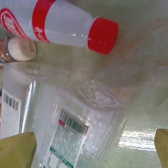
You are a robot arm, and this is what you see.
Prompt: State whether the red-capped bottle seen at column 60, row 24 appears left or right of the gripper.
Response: left

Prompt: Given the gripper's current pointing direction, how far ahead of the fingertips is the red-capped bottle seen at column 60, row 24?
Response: 6.4 cm

